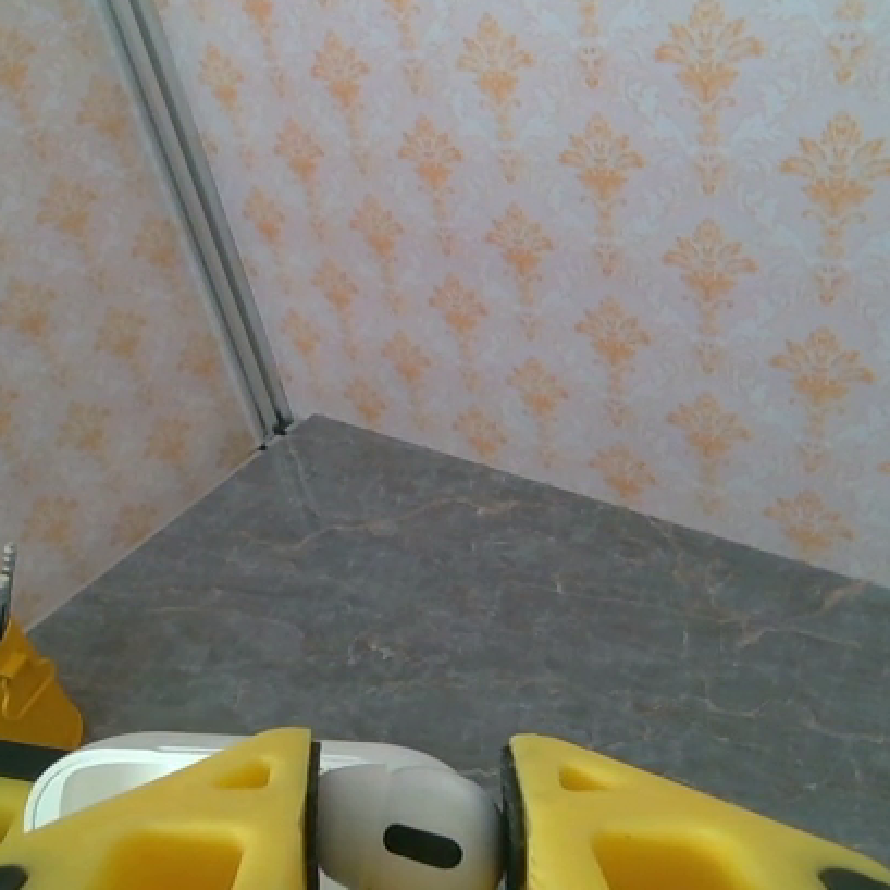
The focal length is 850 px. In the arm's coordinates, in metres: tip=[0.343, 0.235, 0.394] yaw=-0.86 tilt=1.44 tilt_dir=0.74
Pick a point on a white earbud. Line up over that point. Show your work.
White earbud: at (408, 838)
Going straight down, the gripper lands at: (423, 776)
Error right in the image ≈ -0.001 m
Error up in the image ≈ -0.009 m
Image right, in the arm's axes = (cos(yaw), sin(yaw)) = (cos(-0.86), sin(-0.86)) = (0.652, -0.758)
Image up, in the arm's axes = (-sin(yaw), cos(yaw)) = (0.758, 0.652)
Move = error right * image right + error up * image up = -0.001 * (0.652, -0.758) + (-0.009) * (0.758, 0.652) = (-0.007, -0.005) m
Target = tip + move = (0.343, 0.235) + (-0.007, -0.005) = (0.336, 0.230) m
Distance to move = sqrt((-0.007)^2 + (-0.005)^2) = 0.009 m
Lined up before moving (within 0.02 m)? 0.009 < 0.02, so yes
